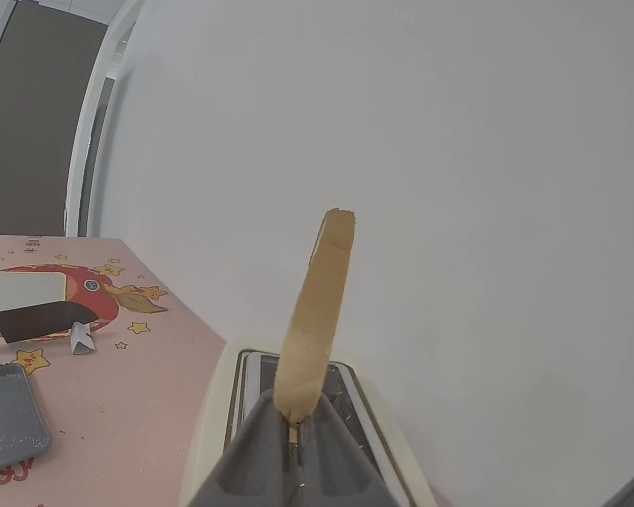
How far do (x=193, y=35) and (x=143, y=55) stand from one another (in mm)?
573

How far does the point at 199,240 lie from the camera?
52.5 centimetres

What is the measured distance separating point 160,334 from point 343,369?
14.72 inches

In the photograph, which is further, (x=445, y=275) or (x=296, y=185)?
(x=296, y=185)

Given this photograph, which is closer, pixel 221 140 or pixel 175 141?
pixel 221 140

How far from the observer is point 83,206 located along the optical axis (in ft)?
7.047

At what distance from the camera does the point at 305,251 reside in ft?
1.212

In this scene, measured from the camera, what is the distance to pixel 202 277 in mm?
518

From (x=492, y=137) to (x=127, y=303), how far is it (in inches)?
26.61

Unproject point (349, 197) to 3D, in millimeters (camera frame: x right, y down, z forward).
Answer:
(42, -71, 334)

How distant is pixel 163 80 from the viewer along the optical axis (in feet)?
2.324

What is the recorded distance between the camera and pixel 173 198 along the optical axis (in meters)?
0.601

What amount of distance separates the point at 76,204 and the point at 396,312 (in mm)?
3014

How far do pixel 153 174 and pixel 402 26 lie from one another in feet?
2.404

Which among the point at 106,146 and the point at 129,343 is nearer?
the point at 129,343

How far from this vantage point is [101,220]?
3.504 ft

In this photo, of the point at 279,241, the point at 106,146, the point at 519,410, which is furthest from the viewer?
the point at 106,146

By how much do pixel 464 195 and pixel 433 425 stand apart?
0.257 metres

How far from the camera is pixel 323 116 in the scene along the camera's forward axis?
0.358m

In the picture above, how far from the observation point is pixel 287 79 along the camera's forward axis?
1.305 feet

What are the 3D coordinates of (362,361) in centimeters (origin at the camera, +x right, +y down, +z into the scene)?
(5.8, 13.3, 31.5)

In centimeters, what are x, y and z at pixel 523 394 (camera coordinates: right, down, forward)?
(20.8, 13.9, 20.8)

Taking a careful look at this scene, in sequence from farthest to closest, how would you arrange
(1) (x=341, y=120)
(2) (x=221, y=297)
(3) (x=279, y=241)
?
(2) (x=221, y=297)
(3) (x=279, y=241)
(1) (x=341, y=120)
